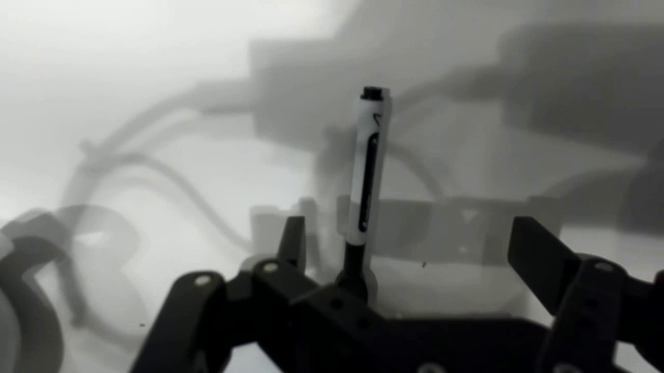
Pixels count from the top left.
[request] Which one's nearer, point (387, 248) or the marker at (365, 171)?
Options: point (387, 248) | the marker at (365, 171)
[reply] the marker at (365, 171)
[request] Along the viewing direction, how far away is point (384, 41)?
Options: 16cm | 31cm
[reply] 16cm
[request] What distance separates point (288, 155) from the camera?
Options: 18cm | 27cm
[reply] 18cm
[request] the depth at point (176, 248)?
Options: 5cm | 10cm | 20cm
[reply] 20cm
